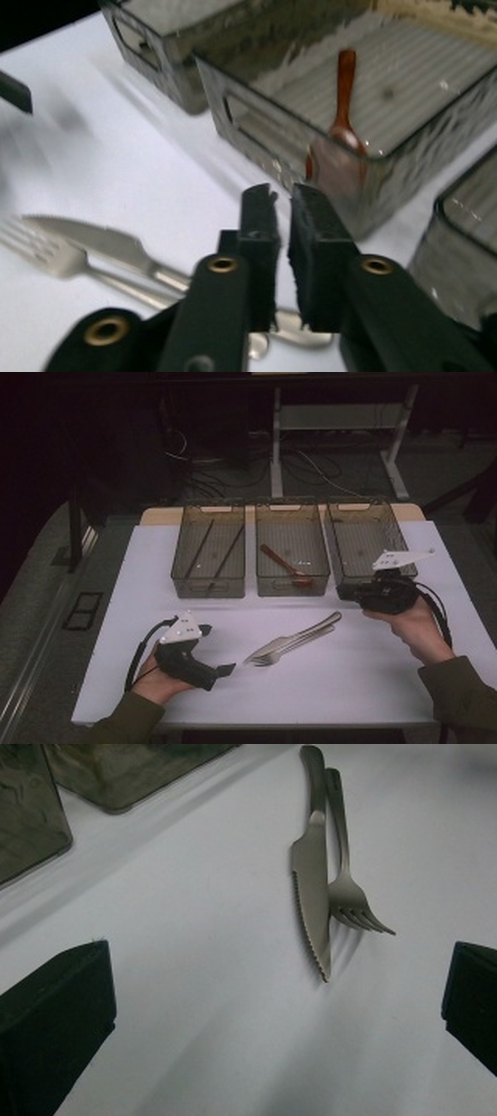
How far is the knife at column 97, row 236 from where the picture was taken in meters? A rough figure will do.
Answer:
0.23 metres.
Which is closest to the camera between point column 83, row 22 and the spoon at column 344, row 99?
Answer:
The spoon at column 344, row 99.
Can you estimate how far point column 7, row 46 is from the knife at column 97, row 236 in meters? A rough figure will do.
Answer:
0.45 metres.
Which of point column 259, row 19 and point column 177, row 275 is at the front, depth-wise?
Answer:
Point column 177, row 275.
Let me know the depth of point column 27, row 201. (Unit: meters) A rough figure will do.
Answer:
0.27 metres.
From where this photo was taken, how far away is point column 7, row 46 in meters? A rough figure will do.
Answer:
0.51 metres.
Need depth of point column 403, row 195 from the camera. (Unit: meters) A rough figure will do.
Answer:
0.20 metres.
